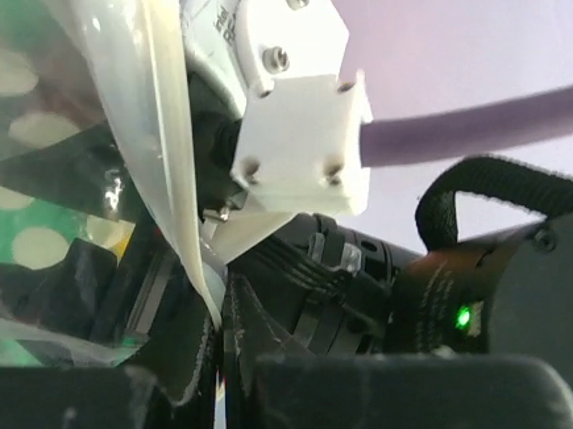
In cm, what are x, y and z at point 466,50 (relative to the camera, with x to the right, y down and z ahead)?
(23.5, -21.5, 69.9)

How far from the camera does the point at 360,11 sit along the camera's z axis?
721mm

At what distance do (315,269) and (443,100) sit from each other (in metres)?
0.636

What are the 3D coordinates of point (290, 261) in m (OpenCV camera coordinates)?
(0.001, 0.015, 0.167)

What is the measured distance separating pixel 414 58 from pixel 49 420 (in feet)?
2.483

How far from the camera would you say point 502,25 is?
0.671 metres

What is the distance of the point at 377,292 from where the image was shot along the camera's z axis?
170 mm

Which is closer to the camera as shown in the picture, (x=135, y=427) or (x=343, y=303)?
(x=135, y=427)

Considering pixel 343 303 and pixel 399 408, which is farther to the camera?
pixel 343 303

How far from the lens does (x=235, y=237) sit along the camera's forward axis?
152 mm

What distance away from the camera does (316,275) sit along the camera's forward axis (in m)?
0.167

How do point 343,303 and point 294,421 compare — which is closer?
point 294,421

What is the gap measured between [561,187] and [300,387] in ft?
0.444

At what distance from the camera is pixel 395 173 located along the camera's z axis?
0.834 m

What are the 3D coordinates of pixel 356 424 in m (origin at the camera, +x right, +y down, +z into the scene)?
(0.004, 0.013, 0.032)

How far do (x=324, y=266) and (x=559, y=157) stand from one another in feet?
2.103

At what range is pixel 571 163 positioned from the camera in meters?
0.703

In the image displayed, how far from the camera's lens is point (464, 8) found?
0.677m

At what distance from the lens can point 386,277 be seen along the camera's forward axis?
175mm
